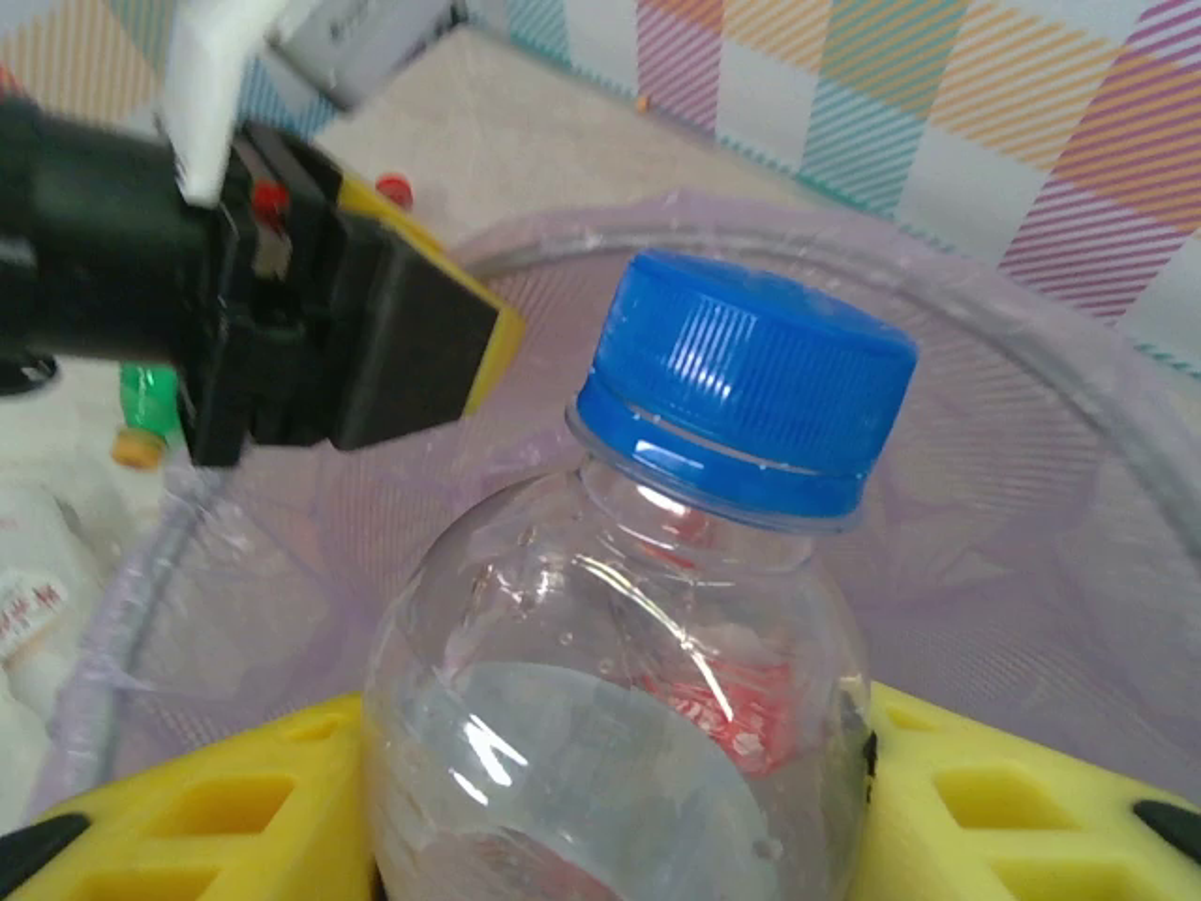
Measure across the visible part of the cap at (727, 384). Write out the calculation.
Actual size ≈ 3.2 cm
Edge pixels: (601, 337), (883, 442)
Apparent size = √((883 - 601)² + (442 - 337)²) = 301 px
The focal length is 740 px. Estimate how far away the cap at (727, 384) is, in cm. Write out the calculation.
Distance = focal length · actual size / apparent size = 740 · 3.2 / 301 = 7.9 cm
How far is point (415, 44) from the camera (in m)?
0.167
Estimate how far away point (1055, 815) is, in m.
0.066
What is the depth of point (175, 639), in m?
0.188
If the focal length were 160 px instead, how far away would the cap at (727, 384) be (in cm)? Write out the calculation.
Distance = focal length · actual size / apparent size = 160 · 3.2 / 301 = 1.7 cm
